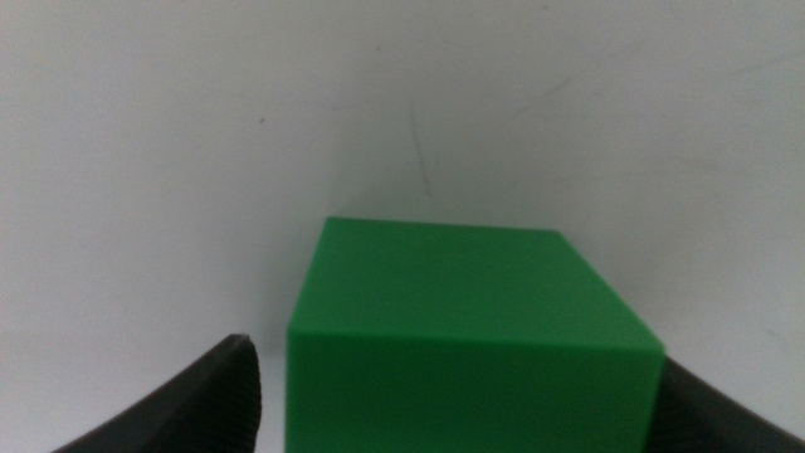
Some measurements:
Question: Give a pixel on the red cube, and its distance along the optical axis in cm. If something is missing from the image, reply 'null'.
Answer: null

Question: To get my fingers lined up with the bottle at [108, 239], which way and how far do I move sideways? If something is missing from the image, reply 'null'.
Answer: null

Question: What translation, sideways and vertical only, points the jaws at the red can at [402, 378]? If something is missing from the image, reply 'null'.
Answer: null

